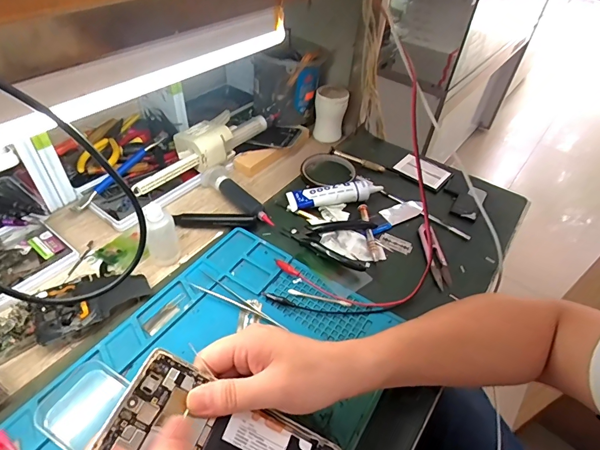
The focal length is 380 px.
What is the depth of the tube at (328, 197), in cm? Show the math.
Edge pixels: (287, 202), (383, 187)
True span ~ 13.7 cm
Span in the image = sqrt((383 - 287)**2 + (202 - 187)**2) = 97 px
Depth = focal length * true span / span in the image = 380 * 13.7 / 97 = 53.7 cm
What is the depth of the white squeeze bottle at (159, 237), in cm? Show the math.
Edge pixels: (152, 202), (168, 265)
True span ~ 7.5 cm
Span in the image = sqrt((168 - 152)**2 + (265 - 202)**2) = 65 px
Depth = focal length * true span / span in the image = 380 * 7.5 / 65 = 43.8 cm
